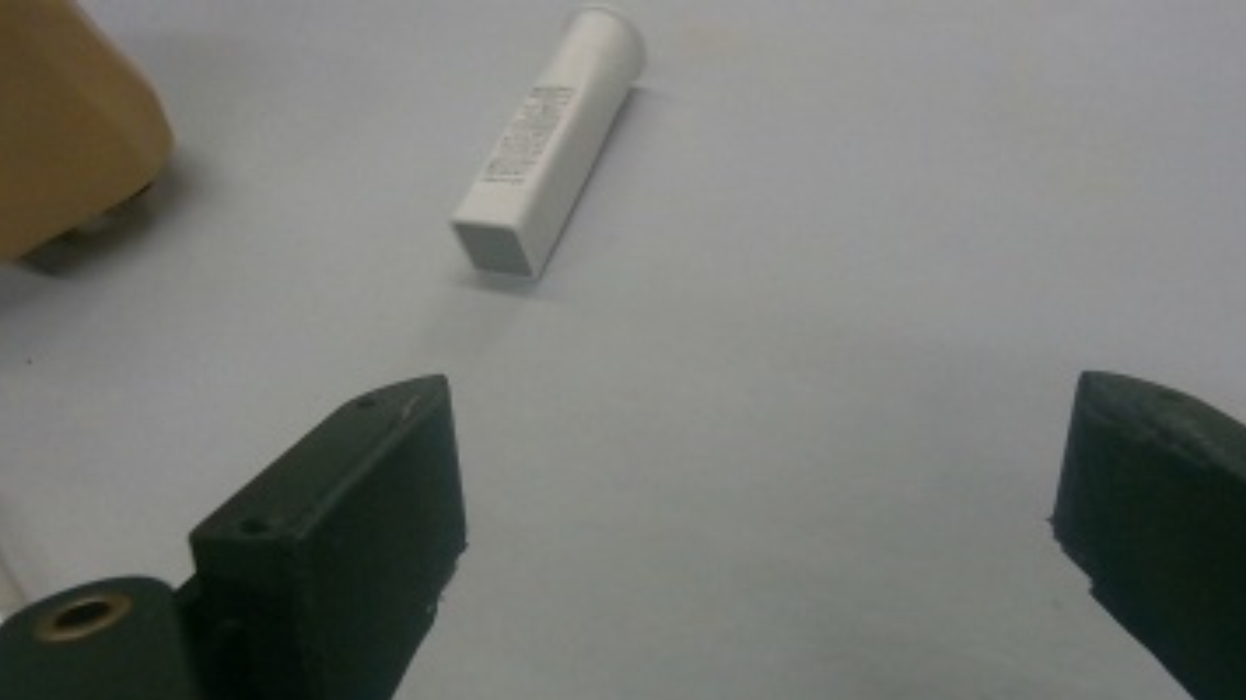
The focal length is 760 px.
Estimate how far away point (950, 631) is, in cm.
13.8
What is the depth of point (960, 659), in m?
0.135
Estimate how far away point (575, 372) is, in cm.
18.0
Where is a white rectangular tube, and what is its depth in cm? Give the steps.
Pixel: (547, 145)
Edge pixels: (508, 121), (592, 163)
Apparent size = √((592 - 508)² + (163 - 121)²) = 94 px
Physical size ≈ 2.4 cm
Depth = focal length × physical size / apparent size = 760 × 2.4 / 94 = 19.4 cm
